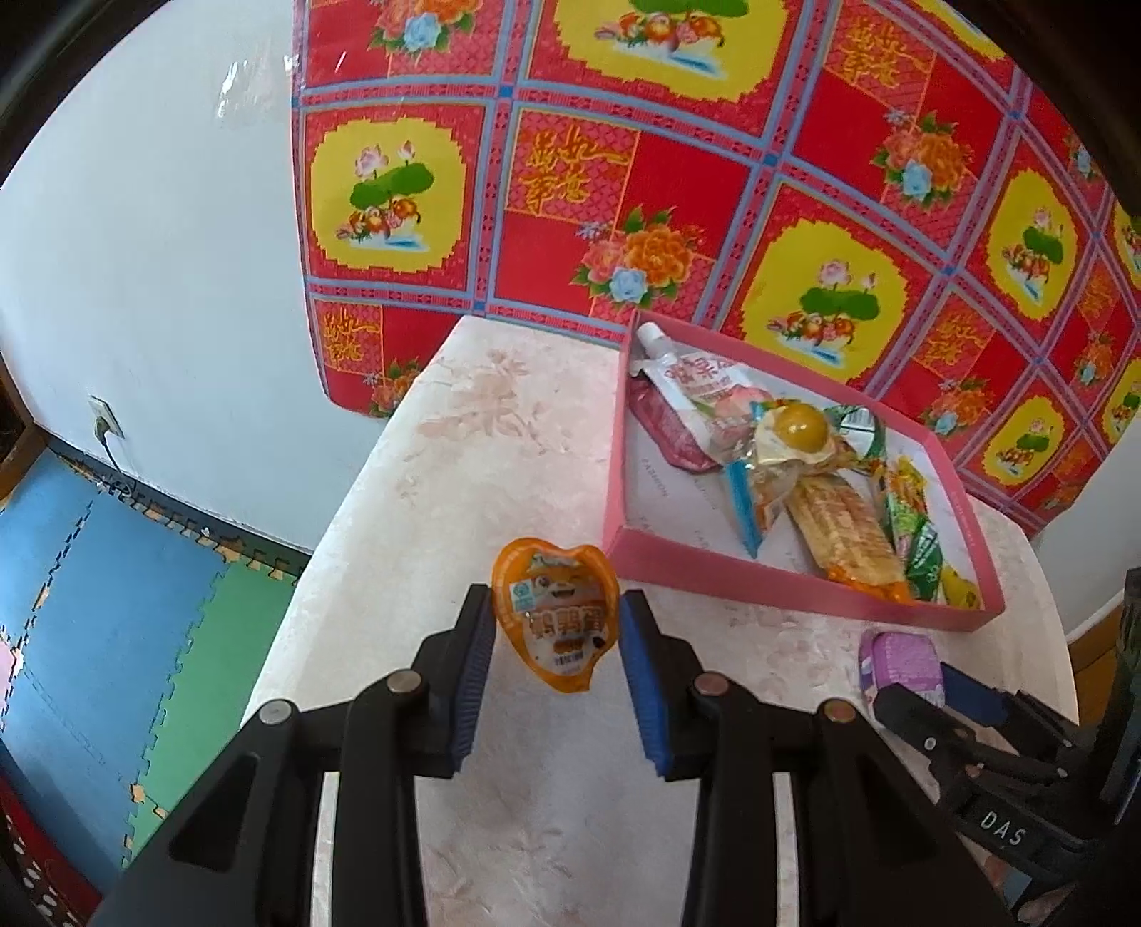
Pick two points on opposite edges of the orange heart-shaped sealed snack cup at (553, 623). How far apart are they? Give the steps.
True size ≈ 4.1 cm
Opposite edges: (551, 688), (556, 545)
Size in the image = √((556 - 551)² + (688 - 545)²) = 143 px
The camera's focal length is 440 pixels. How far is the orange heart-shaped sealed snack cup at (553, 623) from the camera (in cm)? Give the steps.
Distance from the camera = focal length × true size / size in the image = 440 × 4.1 / 143 = 12.6 cm
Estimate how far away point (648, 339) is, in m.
0.25
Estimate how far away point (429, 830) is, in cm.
9.9
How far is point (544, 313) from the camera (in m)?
0.27
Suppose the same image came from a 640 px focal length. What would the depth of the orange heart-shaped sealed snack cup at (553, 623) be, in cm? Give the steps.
Distance from the camera = focal length × true size / size in the image = 640 × 4.1 / 143 = 18.3 cm
